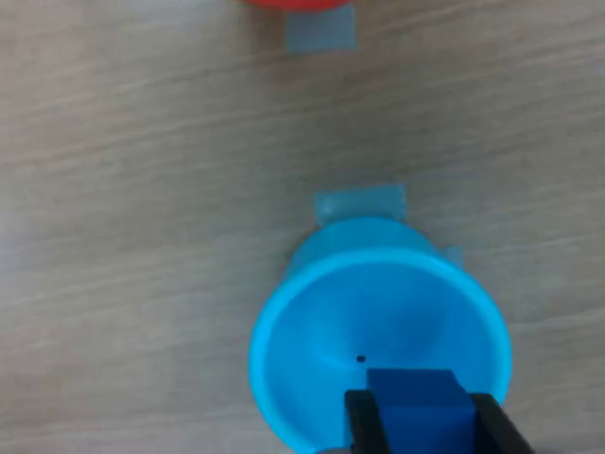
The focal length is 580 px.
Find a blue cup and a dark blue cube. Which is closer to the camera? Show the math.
Blue cup: at (377, 332), depth ~ 29.8 cm
Dark blue cube: at (415, 409), depth ~ 14.6 cm
Comparison: 14.6 < 29.8
Answer: dark blue cube
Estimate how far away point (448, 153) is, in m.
0.272
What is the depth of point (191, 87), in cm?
26.9
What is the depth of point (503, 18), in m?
0.254
